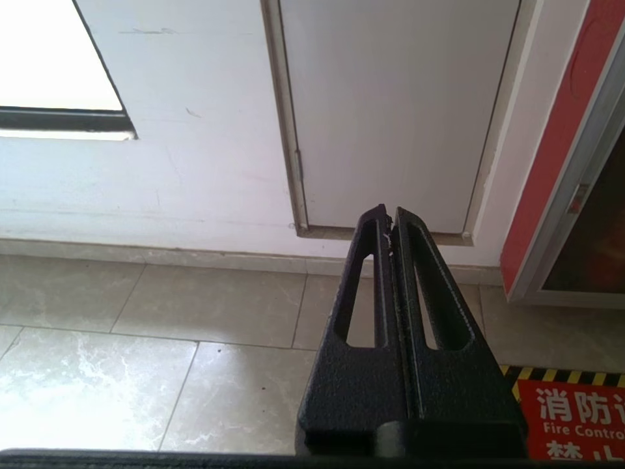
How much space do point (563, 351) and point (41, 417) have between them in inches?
58.88

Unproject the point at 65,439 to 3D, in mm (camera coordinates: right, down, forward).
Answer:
(-656, 548, 1187)

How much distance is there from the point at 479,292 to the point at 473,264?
0.101 meters

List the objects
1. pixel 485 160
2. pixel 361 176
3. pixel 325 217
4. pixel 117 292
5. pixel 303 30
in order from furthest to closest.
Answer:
pixel 117 292 > pixel 325 217 > pixel 361 176 > pixel 485 160 > pixel 303 30

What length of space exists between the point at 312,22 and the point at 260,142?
334mm

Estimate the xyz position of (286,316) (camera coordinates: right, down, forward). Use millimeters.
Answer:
(-82, 259, 1373)

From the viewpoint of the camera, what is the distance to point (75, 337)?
1.392 meters

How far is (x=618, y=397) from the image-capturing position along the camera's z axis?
3.573 feet

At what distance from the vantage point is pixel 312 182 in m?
1.240

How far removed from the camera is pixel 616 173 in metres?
0.817

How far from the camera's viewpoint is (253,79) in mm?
1003

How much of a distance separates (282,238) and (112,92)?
621 millimetres

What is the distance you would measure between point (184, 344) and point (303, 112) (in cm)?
78.8

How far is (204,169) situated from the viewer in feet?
4.019

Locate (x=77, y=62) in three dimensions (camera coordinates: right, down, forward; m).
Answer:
(-0.590, -0.435, 1.127)

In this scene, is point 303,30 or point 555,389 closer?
point 303,30

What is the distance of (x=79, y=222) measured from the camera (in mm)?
1490

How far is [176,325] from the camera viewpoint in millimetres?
1389

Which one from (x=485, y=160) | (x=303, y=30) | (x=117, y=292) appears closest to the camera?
(x=303, y=30)

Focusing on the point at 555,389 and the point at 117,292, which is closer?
the point at 555,389

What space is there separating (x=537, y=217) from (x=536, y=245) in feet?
0.241

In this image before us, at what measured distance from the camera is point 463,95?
97.1cm

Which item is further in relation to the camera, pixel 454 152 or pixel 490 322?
pixel 490 322
